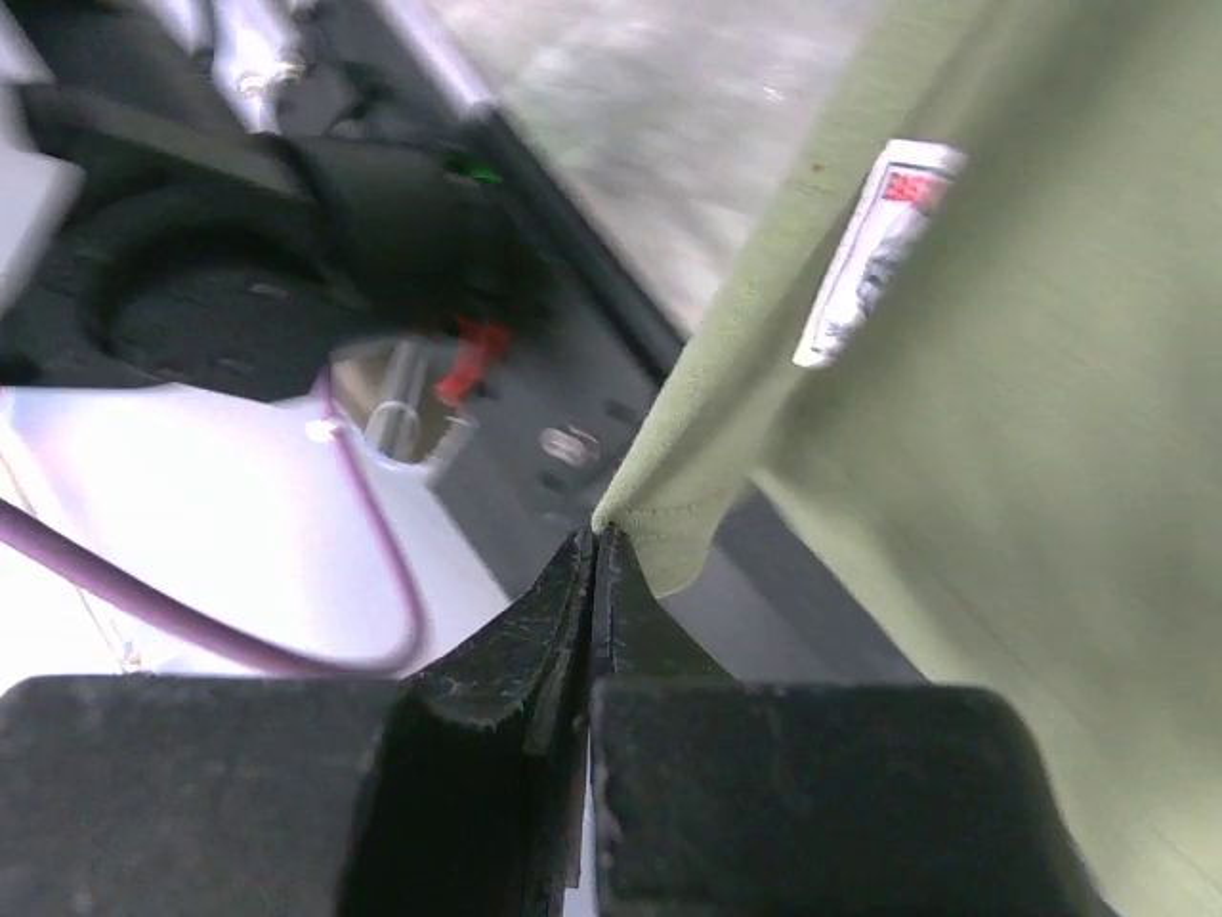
How big is the sewn label along its longest side? (Unit: millimetres) No need to be exact.
54 mm
How far into the scene is the sewn label, counting from the camera? (Unit: millimetres) No need to be exact.
158 mm
